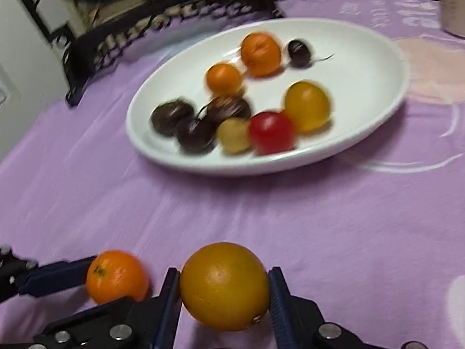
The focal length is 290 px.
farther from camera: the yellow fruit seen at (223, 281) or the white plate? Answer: the white plate
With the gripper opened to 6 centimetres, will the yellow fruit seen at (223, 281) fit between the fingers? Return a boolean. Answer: true
